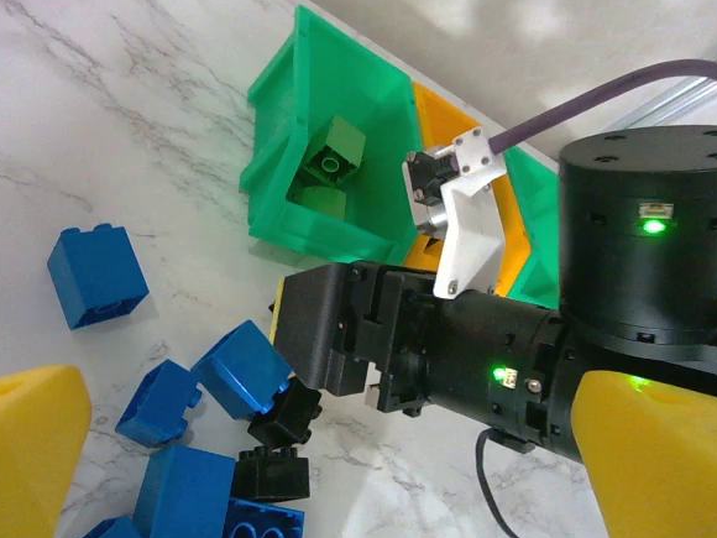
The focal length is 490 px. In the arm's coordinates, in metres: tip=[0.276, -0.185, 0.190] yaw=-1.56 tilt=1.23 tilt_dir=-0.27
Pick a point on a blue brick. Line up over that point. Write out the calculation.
Blue brick: pixel (95, 270)
Going straight down, the gripper lands at: (81, 491)
Offset right in the picture ≈ -0.028 m, after correcting for the viewing angle (in raw pixels, the point is right of the landing spot)
Offset up in the picture ≈ 0.089 m
Picture right, in the arm's axes = (cos(yaw), sin(yaw)) = (cos(-1.56), sin(-1.56)) = (0.011, -1.000)
Picture up, in the arm's axes = (-sin(yaw), cos(yaw)) = (1.000, 0.011)
Move = offset right × picture right + offset up × picture up = -0.028 × (0.011, -1.000) + 0.089 × (1.000, 0.011) = (0.089, 0.029) m
New position = tip + move = (0.276, -0.185) + (0.089, 0.029) = (0.365, -0.156) m
Length of the move = √(0.089² + 0.029²) = 0.094 m
Lined up to begin with (within 0.02 m)? 0.094 ≥ 0.02, so no
